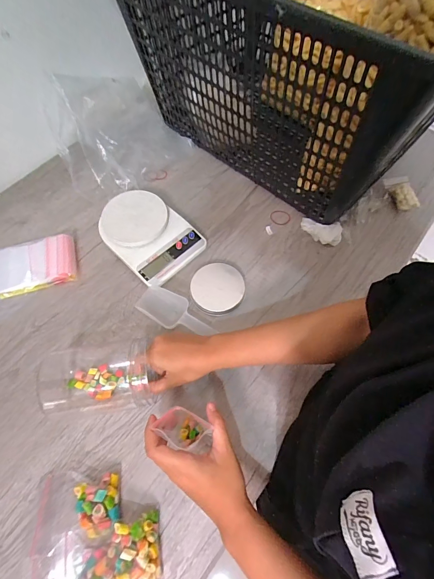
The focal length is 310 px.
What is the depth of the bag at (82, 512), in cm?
37.0
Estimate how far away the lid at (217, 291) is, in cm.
50.1
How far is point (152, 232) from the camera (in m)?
0.518
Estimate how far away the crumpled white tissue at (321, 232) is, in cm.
55.0
